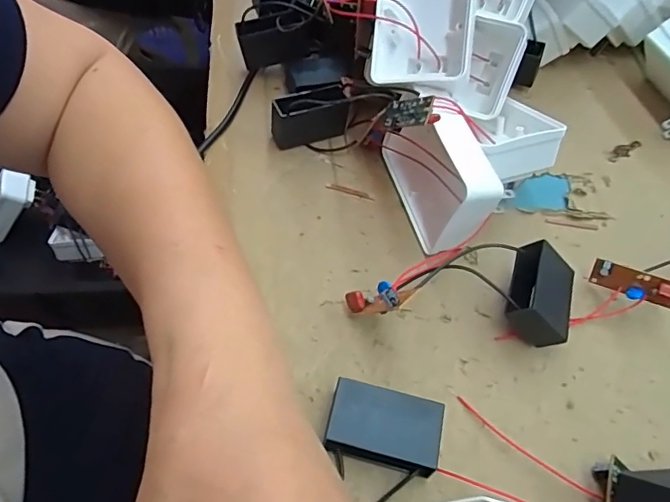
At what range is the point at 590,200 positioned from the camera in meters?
0.322

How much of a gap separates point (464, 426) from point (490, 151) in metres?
0.144

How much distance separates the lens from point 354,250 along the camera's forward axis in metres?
0.286

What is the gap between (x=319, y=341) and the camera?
0.250 m

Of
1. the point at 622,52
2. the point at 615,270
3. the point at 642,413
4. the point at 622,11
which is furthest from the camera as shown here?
the point at 622,52

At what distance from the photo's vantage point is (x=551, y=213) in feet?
1.028

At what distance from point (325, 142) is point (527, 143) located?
129mm

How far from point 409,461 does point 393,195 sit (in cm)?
16.3

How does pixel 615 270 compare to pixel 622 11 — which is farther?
pixel 622 11

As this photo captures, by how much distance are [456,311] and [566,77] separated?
0.260 m

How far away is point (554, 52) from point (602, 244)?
17.7cm

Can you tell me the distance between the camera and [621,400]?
0.243 meters

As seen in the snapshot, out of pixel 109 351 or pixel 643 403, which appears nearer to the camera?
pixel 643 403

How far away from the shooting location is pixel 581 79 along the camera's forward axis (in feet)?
1.332

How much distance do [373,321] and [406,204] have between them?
84 mm

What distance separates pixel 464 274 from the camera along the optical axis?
275 mm

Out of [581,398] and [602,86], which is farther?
[602,86]

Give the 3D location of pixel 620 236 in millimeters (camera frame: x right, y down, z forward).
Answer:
(177, -9, 307)

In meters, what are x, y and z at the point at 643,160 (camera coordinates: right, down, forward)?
(0.219, -0.065, 0.352)

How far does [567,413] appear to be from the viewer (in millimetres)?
238

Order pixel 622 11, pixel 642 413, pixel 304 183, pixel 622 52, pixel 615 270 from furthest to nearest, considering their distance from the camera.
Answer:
pixel 622 52 > pixel 622 11 > pixel 304 183 > pixel 615 270 > pixel 642 413

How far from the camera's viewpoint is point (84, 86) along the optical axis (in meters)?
0.235

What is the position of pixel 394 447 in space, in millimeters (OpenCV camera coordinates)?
(24, 82, 205)
